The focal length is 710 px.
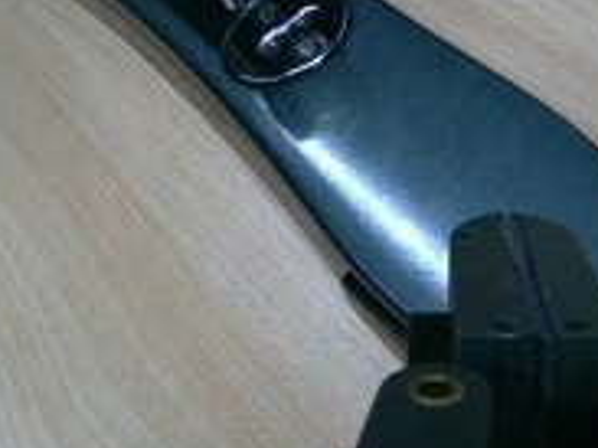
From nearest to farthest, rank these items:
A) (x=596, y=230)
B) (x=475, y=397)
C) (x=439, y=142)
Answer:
(x=475, y=397) < (x=596, y=230) < (x=439, y=142)

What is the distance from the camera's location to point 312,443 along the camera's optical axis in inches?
4.97

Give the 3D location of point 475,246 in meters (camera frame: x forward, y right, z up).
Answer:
(0.090, 0.023, -0.003)

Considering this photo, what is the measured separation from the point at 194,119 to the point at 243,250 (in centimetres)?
3.7

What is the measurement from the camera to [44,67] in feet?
0.63

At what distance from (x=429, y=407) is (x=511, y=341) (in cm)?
1.2

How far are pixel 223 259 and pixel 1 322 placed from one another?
0.153ft

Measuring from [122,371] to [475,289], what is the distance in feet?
0.28

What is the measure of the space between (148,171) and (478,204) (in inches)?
3.24

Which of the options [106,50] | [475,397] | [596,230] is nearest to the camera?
[475,397]

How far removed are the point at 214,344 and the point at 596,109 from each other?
0.295 feet

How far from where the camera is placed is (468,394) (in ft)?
0.21

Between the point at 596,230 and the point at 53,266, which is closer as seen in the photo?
the point at 596,230

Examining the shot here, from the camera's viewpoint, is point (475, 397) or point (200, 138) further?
point (200, 138)

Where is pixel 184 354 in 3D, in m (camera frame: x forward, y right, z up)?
(0.142, -0.021, -0.025)

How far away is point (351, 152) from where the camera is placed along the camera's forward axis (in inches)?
5.39

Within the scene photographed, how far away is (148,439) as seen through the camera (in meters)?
0.14

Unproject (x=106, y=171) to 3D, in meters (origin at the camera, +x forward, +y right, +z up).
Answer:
(0.169, -0.041, 0.012)

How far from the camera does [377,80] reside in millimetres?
142

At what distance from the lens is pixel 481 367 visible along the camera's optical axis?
0.07 metres

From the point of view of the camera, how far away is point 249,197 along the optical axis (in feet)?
0.51

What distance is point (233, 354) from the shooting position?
0.14 metres

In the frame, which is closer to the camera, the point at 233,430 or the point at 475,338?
the point at 475,338
